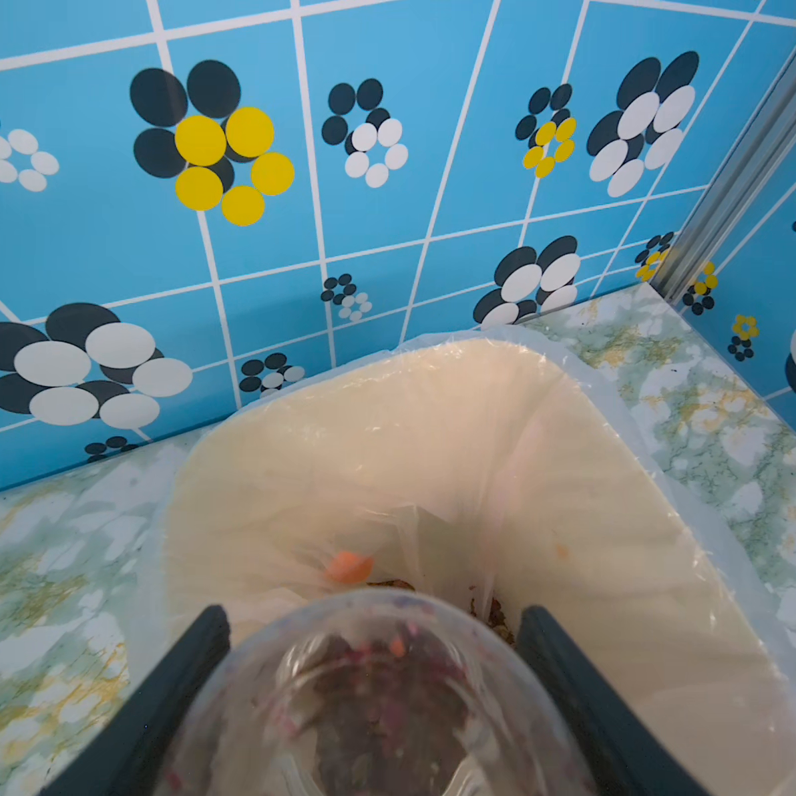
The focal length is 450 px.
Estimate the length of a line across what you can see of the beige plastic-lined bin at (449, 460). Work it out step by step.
Actual size ≈ 23.6 cm
Edges: (204, 438), (768, 608)
Apparent size = √((768 - 204)² + (608 - 438)²) = 589 px
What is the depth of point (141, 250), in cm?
35.5
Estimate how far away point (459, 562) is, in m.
0.361
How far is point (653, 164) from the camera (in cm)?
49.5
